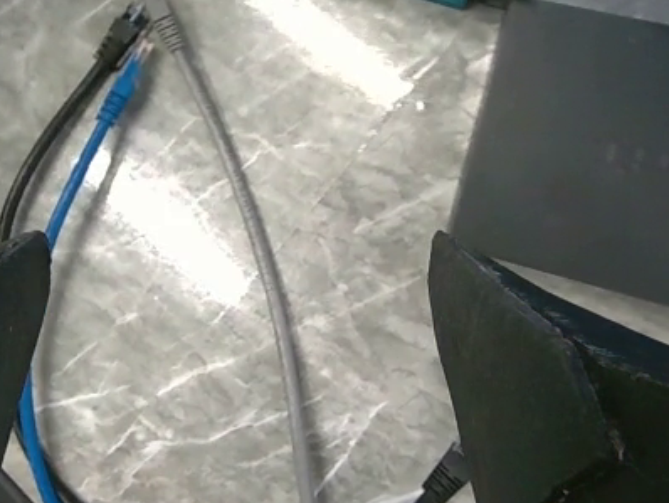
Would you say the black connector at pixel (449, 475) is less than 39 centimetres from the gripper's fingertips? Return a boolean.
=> True
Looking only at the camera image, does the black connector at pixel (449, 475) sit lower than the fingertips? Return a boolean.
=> True
